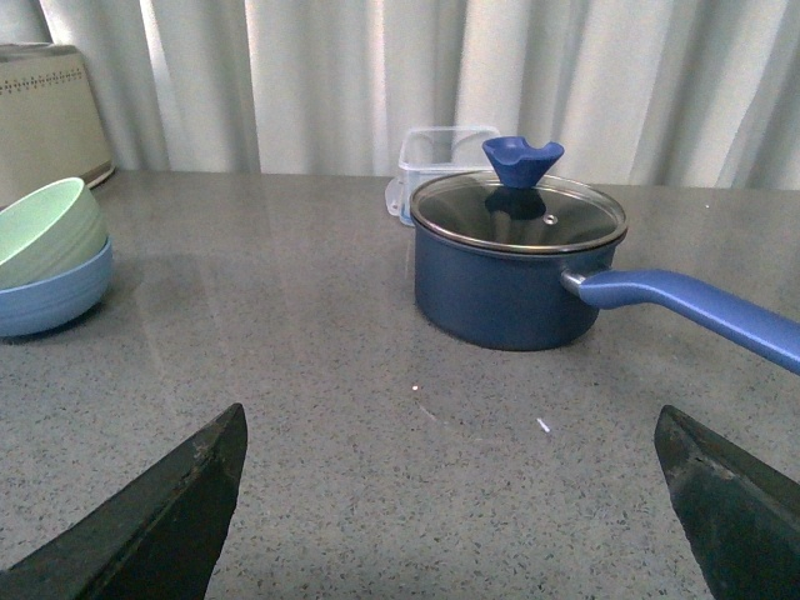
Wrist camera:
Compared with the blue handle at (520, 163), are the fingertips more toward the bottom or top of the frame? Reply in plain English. The fingertips are closer to the bottom edge than the blue handle at (520, 163).
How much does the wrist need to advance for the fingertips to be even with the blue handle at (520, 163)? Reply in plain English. Projected onto the approach axis, the distance from the fingertips to the blue handle at (520, 163) comes to 29.3cm.
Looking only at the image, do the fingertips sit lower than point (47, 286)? Yes.
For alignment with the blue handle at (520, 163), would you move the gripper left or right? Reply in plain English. Relative to the gripper, the blue handle at (520, 163) is on the right.
